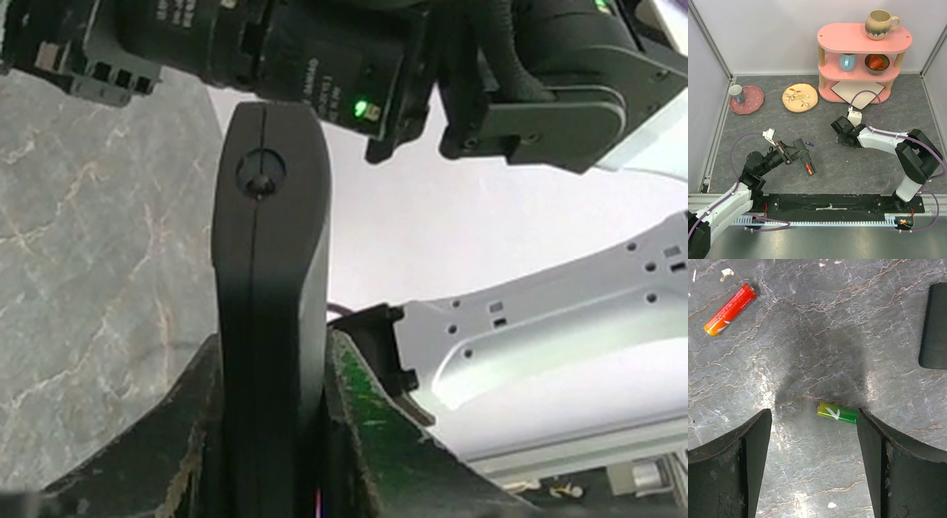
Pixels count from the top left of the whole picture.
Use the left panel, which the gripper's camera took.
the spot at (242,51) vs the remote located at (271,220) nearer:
the remote located at (271,220)
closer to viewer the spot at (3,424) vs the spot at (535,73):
the spot at (535,73)
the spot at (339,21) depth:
10.4 in
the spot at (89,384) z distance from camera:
16.6 in
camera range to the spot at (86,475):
3.3 in
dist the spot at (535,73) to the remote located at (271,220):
8.0 in
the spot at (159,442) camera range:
3.7 in
